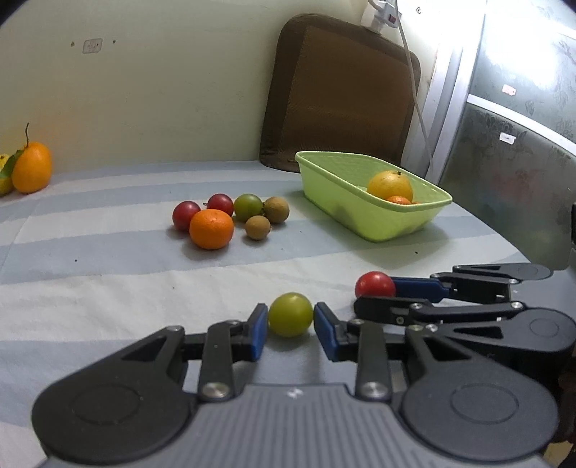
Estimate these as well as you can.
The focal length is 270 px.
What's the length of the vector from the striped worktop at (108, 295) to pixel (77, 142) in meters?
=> My estimate is 0.347m.
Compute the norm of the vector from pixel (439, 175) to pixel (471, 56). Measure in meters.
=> 0.339m or so.
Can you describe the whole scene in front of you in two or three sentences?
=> I see a table with a grey and white striped surface and a loose group of small round fruits in red, orange, green and brown. A light green container stands towards the back, with a tall brown panel behind it and a pale wall beyond. Black robotic parts are visible at the bottom and on the right.
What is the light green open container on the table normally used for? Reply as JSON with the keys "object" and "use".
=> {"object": "light green open container", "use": "holding or carrying small items such as food"}
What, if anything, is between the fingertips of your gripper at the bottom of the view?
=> A small, round, yellow-green fruit is between my gripper's fingertips.
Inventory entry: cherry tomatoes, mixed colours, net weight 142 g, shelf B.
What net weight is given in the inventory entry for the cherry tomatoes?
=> The inventory entry gives a net weight of 142 g.
